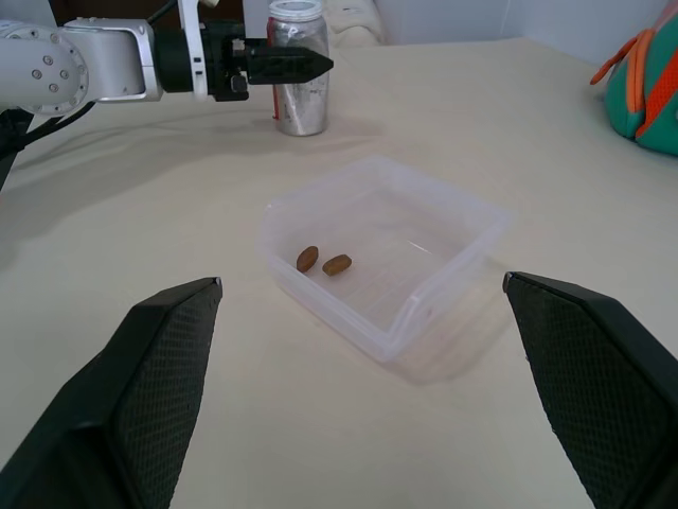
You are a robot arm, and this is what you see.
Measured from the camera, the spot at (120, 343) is seven centimetres away.
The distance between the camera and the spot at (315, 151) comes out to thirty-eight centimetres.
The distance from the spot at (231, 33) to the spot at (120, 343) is thirty-one centimetres.
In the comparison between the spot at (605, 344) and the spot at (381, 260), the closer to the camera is the spot at (605, 344).
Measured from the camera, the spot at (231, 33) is thirty-two centimetres away.
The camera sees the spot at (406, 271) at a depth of twenty-seven centimetres.
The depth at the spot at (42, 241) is twenty-eight centimetres.
